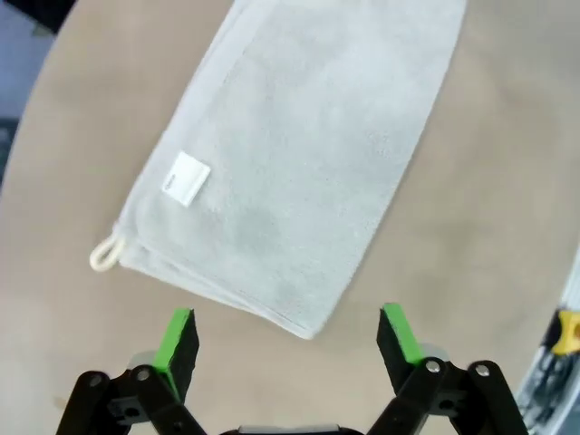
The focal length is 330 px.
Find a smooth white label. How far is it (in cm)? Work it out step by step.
Position in the image: (188, 174)
Edge pixels: (173, 198), (196, 159)
Size in the image = √((196 - 173)² + (198 - 159)²) = 45 px
Real size ≈ 3.2 cm
Distance from the camera = focal length × real size / size in the image = 330 × 3.2 / 45 = 23.5 cm
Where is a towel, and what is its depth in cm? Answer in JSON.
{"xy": [258, 199], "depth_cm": 23.2}
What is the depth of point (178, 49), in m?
0.21
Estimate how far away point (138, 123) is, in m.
0.21
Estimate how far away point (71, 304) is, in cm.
22.0
